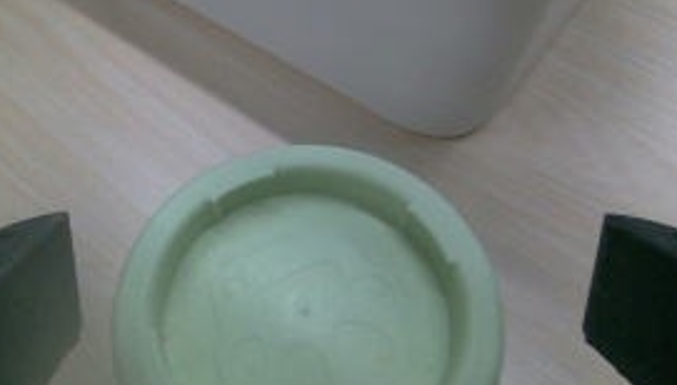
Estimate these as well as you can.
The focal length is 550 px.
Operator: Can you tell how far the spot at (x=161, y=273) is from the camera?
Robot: 11.5 cm
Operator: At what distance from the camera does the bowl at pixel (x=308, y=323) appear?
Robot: 11.7 cm
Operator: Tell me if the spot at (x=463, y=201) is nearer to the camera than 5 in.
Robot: Nope
